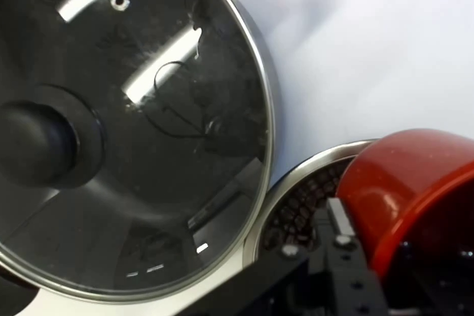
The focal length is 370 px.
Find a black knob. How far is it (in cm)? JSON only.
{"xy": [31, 138], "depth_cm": 19.4}
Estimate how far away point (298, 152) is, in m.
0.337
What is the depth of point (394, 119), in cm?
31.3
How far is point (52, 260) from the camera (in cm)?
29.0
